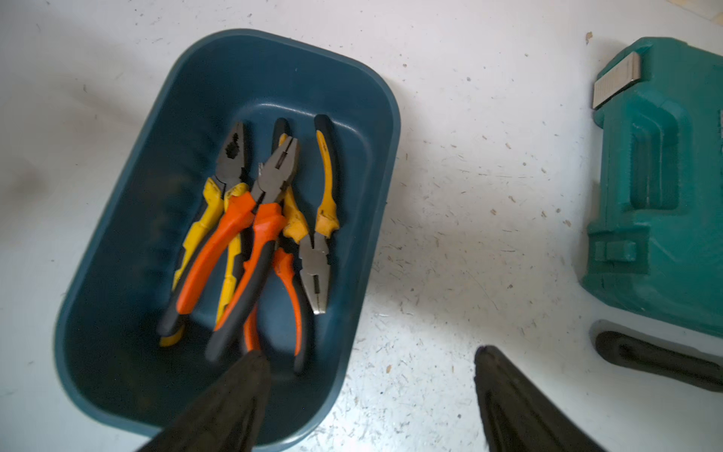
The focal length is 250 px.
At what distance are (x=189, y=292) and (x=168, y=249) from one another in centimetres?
4.6

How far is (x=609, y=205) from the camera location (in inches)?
9.01

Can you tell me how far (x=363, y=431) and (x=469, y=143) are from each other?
0.266m

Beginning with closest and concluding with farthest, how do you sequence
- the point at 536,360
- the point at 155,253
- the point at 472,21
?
the point at 155,253 < the point at 536,360 < the point at 472,21

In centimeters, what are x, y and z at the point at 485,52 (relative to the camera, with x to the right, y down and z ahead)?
(13.9, -18.5, 29.5)

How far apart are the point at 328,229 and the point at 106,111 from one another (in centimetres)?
23.6

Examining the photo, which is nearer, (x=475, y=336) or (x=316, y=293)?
(x=316, y=293)

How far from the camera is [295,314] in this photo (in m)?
0.204

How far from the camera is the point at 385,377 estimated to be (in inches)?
8.42

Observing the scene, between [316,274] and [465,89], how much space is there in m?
0.244

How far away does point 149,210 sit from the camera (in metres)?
0.193

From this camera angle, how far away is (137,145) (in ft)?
0.586

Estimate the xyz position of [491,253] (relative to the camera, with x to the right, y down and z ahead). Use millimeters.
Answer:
(120, 28, 243)

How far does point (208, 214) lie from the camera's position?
0.704 ft

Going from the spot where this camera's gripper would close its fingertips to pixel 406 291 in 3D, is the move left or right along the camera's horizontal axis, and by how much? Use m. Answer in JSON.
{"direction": "right", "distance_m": 0.032}

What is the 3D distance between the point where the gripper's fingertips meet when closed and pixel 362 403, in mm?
144

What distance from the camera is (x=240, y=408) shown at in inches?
3.07

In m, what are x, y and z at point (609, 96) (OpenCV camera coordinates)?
(0.249, -0.121, 0.259)

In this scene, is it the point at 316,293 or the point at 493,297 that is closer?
the point at 316,293

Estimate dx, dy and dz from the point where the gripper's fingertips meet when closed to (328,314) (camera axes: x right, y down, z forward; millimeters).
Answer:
(-37, 22, 120)

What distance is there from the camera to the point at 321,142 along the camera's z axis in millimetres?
235

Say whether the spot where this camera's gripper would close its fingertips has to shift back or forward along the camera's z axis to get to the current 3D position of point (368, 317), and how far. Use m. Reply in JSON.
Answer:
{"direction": "forward", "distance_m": 0.129}

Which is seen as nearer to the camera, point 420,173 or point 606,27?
point 420,173

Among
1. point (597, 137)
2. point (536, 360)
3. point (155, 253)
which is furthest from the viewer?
point (597, 137)

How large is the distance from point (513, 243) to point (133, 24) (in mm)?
437

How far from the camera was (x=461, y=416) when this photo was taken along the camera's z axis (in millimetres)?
213

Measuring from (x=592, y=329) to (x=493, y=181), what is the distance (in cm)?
15.7
